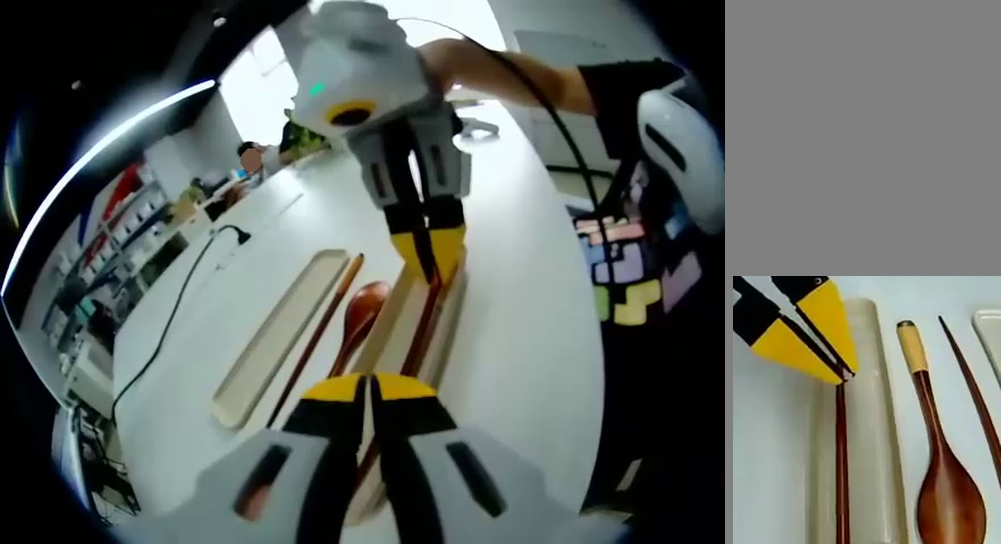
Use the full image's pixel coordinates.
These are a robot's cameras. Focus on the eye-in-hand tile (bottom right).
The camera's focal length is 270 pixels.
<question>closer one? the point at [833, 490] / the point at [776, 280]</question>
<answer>the point at [776, 280]</answer>
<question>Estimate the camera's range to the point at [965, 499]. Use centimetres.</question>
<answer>13.3 cm</answer>
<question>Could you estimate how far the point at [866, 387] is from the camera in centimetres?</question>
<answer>18.1 cm</answer>
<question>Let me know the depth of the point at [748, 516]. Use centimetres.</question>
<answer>14.3 cm</answer>
